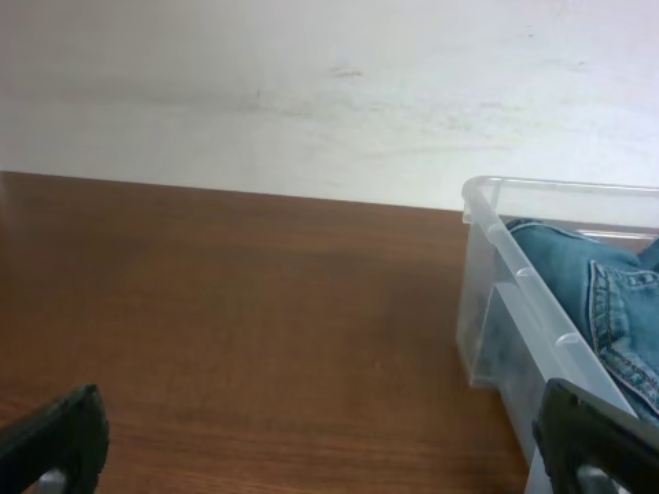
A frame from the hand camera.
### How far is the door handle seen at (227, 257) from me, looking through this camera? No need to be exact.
I can't find the door handle in this picture.

### Next, the distance between the white wall seen at (297, 83) and pixel (250, 338). No need to be exact.
~13 in

